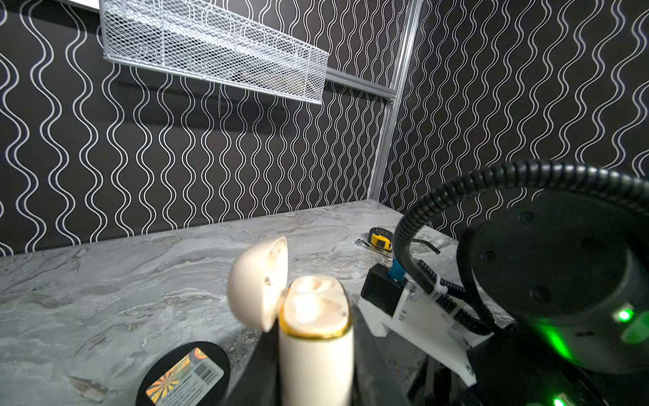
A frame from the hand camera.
What is the direct line distance between the black round disc at (186, 377) and the cream charging case at (316, 351)? (in millimetres)
264 millimetres

Compute the depth of pixel (448, 118) in camera coordinates. (in millimetres)
769 millimetres

Between the cream charging case at (316, 351) and the black round disc at (186, 377), which is nearer the lens?
The cream charging case

how far is pixel (347, 391) from pixel (67, 153) in real life
(in millimetres)
585 millimetres

From where this photo was taken, how far away is pixel (122, 287)? (in millimetres)
349 millimetres

I want the one farther from the camera, pixel (353, 245) or pixel (67, 153).
Pixel (353, 245)

How far is pixel (324, 25) from where the picture was taken? (in millimetres)
661 millimetres

